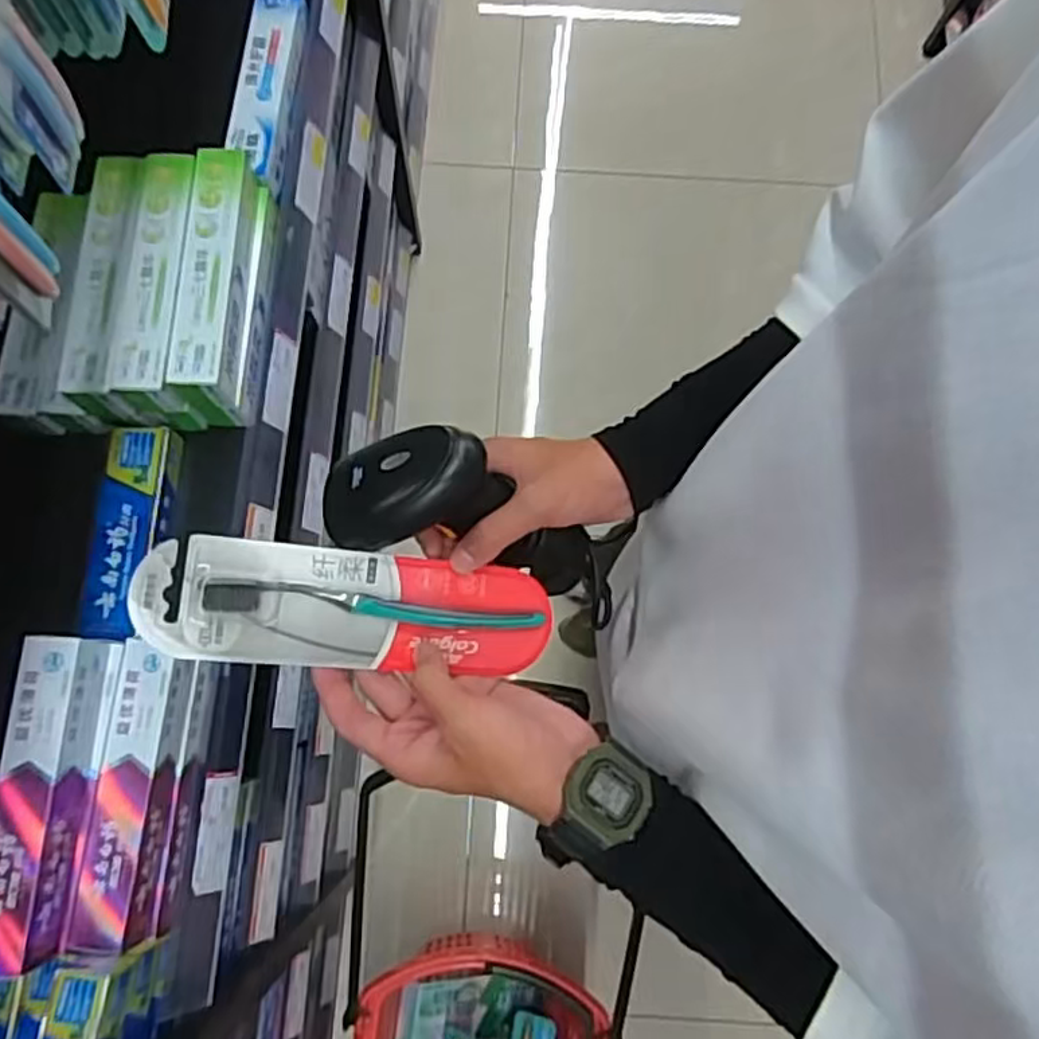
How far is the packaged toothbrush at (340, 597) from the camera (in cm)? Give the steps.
Opposite edges: (126, 595), (553, 626)
Actual span across the line of sight ≈ 22.9 cm
Apparent span = √((553 - 126)² + (626 - 595)²) = 428 px
Focal length ≈ 810 px
Distance = focal length · actual span / apparent span = 810 · 22.9 / 428 = 43.3 cm
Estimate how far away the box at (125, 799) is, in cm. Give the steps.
Opposite edges: (159, 654), (99, 956)
Actual span across the line of sight ≈ 23.4 cm
Apparent span = √((159 - 99)² + (956 - 654)²) = 308 px
Distance = focal length · actual span / apparent span = 810 · 23.4 / 308 = 61.5 cm
